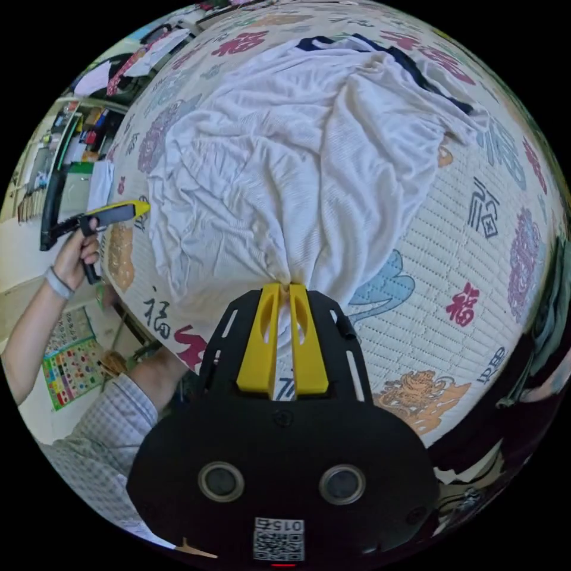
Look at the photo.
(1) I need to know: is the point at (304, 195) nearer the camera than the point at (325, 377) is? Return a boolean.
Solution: False
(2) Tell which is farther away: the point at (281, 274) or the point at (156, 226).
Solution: point at (156, 226)
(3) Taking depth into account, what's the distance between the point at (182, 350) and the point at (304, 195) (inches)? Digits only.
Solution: 11.8
